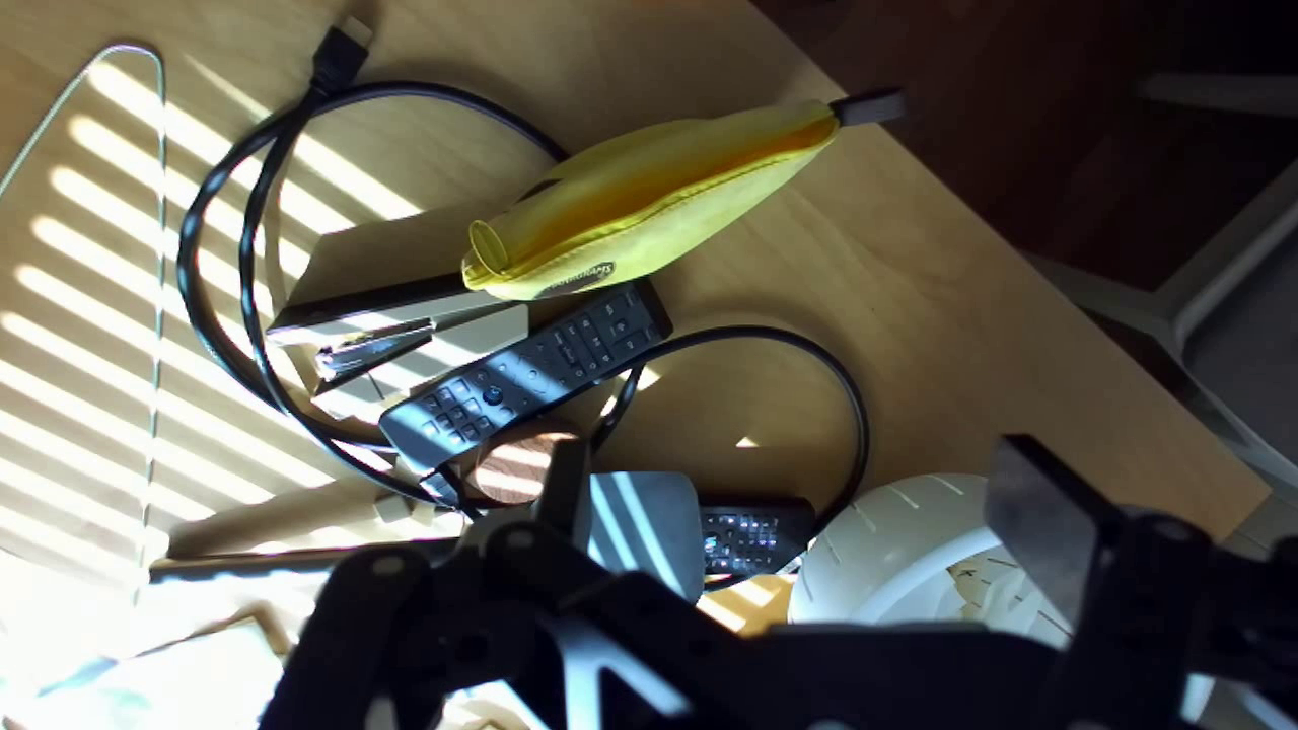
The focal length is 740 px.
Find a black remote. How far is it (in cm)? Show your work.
Pixel: (533, 373)
Endpoints: (394, 446), (661, 305)
Span in pixels = sqrt((661 - 394)^2 + (446 - 305)^2) = 302 px
Real span ≈ 17.9 cm
Distance from the camera = focal length * real span / span in pixels = 740 * 17.9 / 302 = 43.9 cm
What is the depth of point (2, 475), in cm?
43.1
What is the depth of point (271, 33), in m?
0.375
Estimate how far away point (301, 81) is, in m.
0.385
